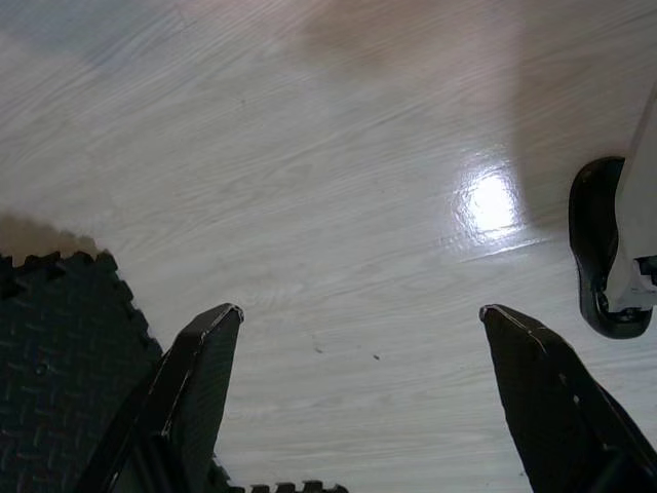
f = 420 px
Question: camera to the dark foam mat at (62, 348) distance pls
In cm, please.
Answer: The dark foam mat at (62, 348) sits about 61.0cm away.

Question: camera to the pale wooden floor at (338, 174) distance pls
In cm, please.
Answer: The pale wooden floor at (338, 174) sits about 52.1cm away.

Question: camera to the spot at (284, 177) distance pls
In cm, please.
Answer: The spot at (284, 177) sits about 54.0cm away.

Question: camera to the spot at (552, 237) distance pls
In cm, please.
Answer: The spot at (552, 237) sits about 48.8cm away.

Question: camera to the spot at (293, 362) distance pls
In cm, please.
Answer: The spot at (293, 362) sits about 65.1cm away.

Question: camera to the spot at (407, 298) distance pls
In cm, please.
Answer: The spot at (407, 298) sits about 56.3cm away.

Question: Report the depth value at the spot at (418, 302). In cm, please.
Answer: 56.0cm or so.

